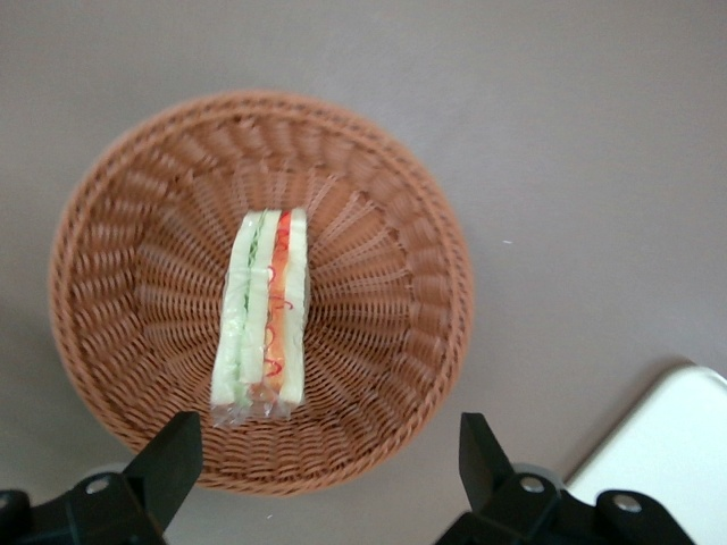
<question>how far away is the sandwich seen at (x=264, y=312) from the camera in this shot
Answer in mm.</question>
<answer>approx. 263 millimetres</answer>
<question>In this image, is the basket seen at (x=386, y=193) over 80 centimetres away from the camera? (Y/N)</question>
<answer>N</answer>
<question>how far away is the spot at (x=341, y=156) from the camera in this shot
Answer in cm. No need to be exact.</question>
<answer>approx. 31 centimetres</answer>
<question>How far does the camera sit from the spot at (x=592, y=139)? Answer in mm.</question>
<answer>approx. 347 millimetres</answer>
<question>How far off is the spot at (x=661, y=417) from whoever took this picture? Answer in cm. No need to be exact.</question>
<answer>approx. 40 centimetres</answer>
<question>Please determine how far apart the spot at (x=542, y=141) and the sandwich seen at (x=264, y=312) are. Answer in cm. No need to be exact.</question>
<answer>approx. 25 centimetres</answer>
